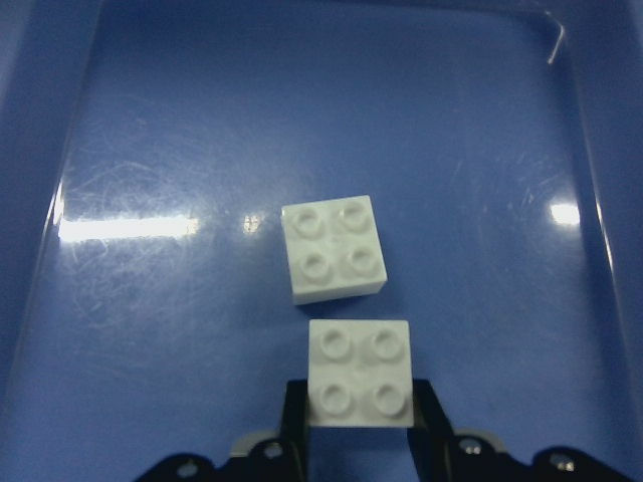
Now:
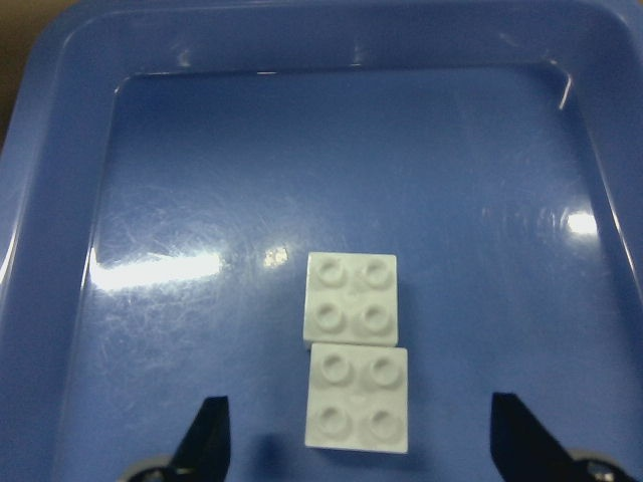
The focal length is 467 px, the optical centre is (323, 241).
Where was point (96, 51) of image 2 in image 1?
out of view
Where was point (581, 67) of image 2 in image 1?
[574, 19]
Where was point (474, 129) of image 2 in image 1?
[463, 70]
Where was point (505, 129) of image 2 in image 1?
[494, 73]
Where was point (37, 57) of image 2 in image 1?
out of view
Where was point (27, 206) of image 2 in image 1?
out of view
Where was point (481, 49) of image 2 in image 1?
out of view
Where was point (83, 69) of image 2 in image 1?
out of view
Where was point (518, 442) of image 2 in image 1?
on the gripper
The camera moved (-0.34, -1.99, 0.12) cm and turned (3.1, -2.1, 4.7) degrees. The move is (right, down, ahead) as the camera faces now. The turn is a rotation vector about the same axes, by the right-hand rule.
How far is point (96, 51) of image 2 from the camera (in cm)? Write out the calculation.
In image 1: out of view, so can't triangulate
Estimated depth ≈ 20.8 cm
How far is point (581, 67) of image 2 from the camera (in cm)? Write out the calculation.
In image 1: (574, 19)
Lens distortion: small
With the camera's turn undone = (574, 19) rotated by (-3.1, 2.1, -4.7) degrees = (572, 25)
Disparity in y = 25 - 67 = -42 px
Pixels from centre = 25 - 241 = -216 px
Depth = (focal length · move down - pixels from centre · move ahead) / disparity = (467 · (-1.99) - (-216) · 0.12) / (-42) = (-929.33 - (-25.92)) / (-42) = -903.41 / (-42) = 21.5 cm
